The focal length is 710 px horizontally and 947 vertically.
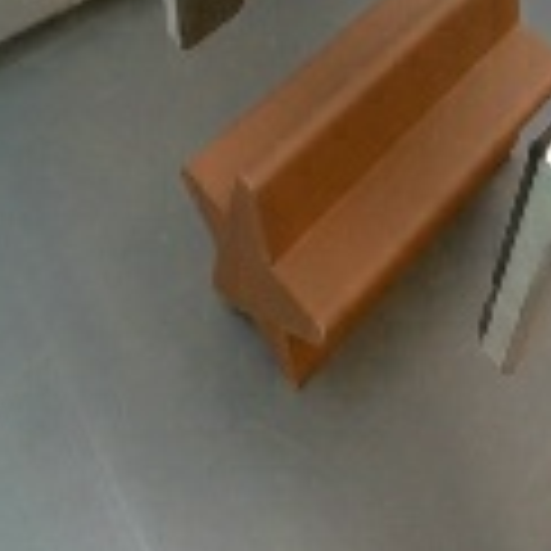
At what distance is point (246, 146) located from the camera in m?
0.187

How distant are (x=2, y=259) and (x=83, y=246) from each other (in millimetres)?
24

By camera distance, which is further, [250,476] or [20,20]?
[20,20]

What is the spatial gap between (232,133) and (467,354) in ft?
0.263

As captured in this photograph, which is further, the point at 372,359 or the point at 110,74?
the point at 110,74

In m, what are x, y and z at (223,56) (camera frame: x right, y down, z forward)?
(-0.018, -0.058, 0.253)

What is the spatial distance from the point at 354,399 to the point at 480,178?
0.186 feet

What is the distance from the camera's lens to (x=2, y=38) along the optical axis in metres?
0.245

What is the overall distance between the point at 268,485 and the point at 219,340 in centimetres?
3.6

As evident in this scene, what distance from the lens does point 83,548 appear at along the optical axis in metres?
0.175

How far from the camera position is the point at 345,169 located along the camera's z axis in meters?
0.177

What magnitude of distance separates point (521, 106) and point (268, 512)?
0.352 ft

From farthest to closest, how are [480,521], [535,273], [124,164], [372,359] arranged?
[124,164], [372,359], [480,521], [535,273]

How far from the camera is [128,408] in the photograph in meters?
0.192

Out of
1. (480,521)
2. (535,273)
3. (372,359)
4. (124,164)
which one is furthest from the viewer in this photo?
(124,164)

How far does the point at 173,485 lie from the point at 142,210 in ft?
0.231

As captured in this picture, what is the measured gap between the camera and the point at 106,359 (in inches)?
7.83

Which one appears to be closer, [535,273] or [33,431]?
[535,273]

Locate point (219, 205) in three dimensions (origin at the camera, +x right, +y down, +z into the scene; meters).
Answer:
(-0.014, -0.013, 0.179)

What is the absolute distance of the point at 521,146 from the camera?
233 mm

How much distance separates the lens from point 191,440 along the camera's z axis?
0.188m

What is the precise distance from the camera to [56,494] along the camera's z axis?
0.182 meters

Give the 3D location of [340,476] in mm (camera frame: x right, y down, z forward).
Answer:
(17, 39, 183)
